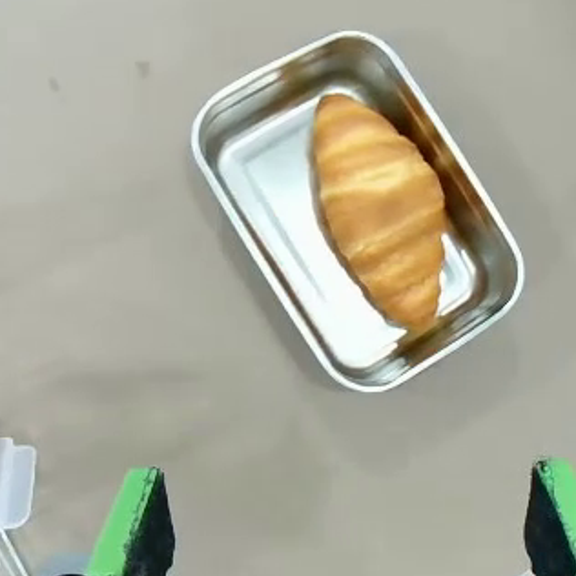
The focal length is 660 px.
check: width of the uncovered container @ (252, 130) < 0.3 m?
yep
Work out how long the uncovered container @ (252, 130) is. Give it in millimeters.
190 mm
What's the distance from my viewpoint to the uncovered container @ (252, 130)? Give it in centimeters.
39.7 cm
